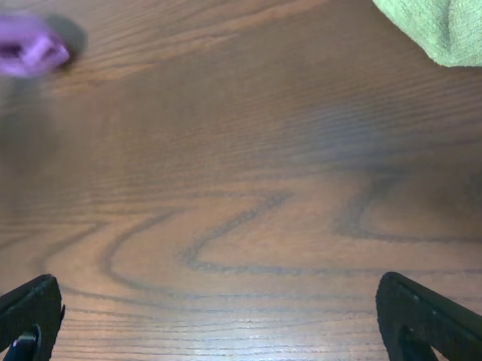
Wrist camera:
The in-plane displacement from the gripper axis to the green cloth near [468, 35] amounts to 17.9 centimetres right and 6.9 centimetres up.
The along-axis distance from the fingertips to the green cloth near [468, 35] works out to 17.9 centimetres.
